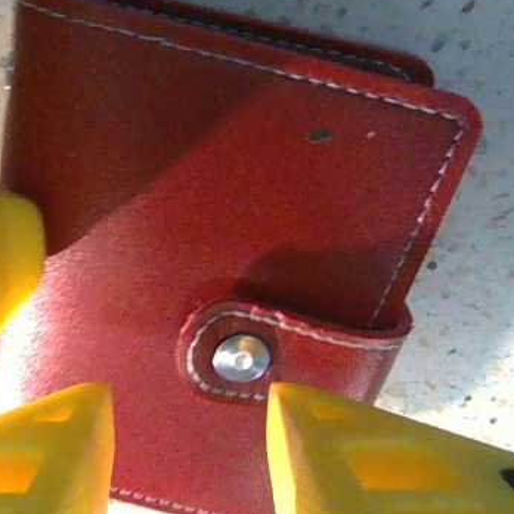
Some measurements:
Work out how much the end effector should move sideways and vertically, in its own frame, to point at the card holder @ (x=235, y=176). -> Right 0.007 metres, then up 0.034 metres.
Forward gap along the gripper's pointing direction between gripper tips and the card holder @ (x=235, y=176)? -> 0.018 metres.
